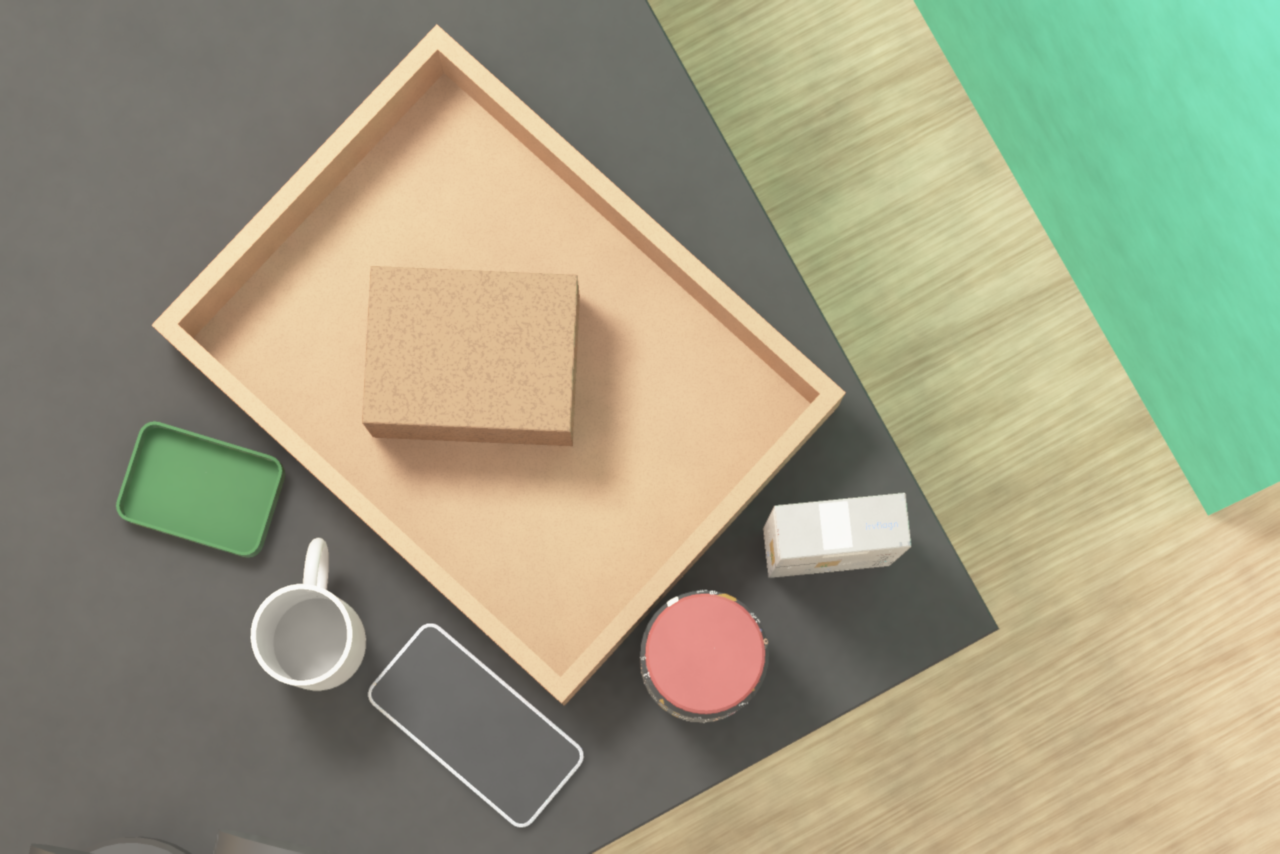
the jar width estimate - 9 cm
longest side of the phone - 15 cm
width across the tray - 8 cm
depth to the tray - 216 cm
